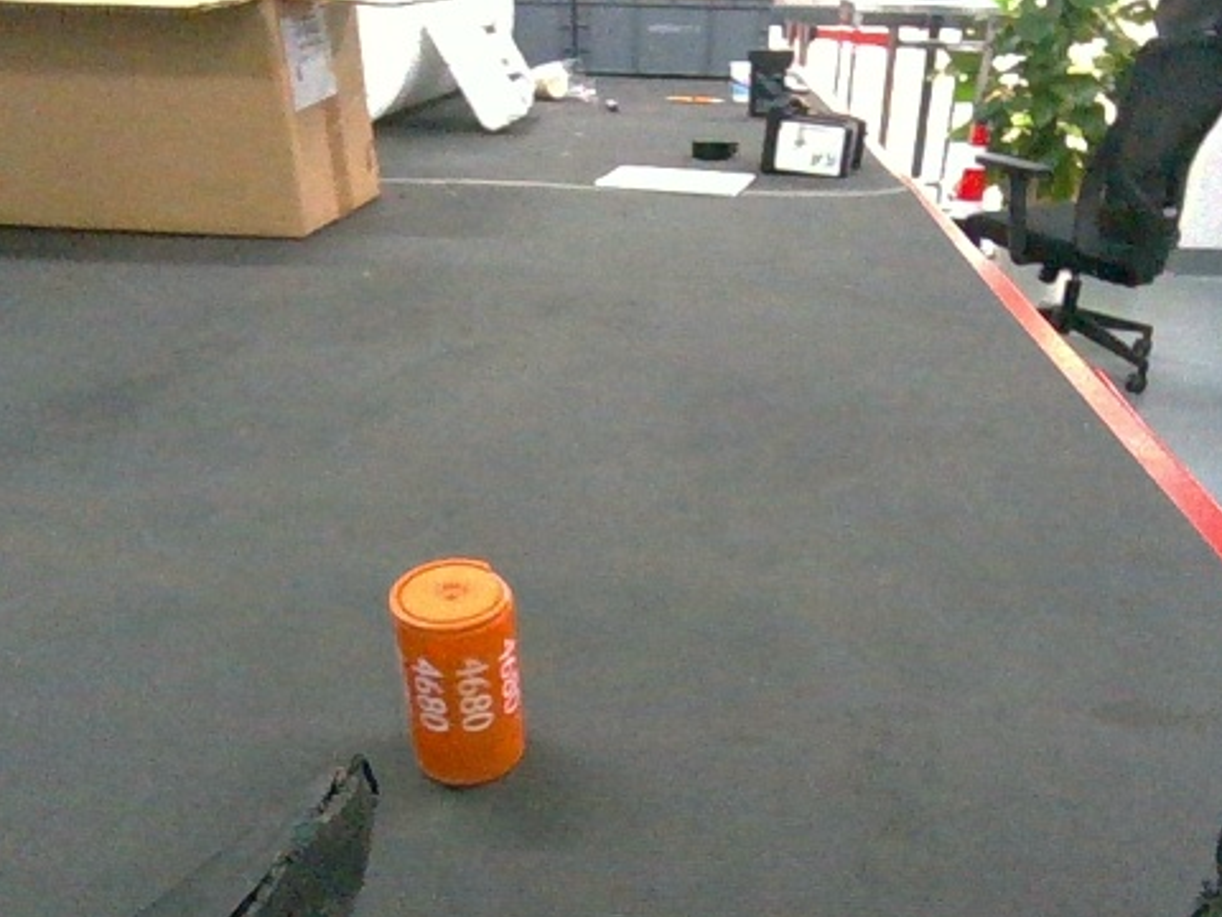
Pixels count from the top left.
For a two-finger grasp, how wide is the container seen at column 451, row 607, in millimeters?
~42 millimeters
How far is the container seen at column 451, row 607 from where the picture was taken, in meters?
~0.376 meters
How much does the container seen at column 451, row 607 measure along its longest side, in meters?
~0.090 meters
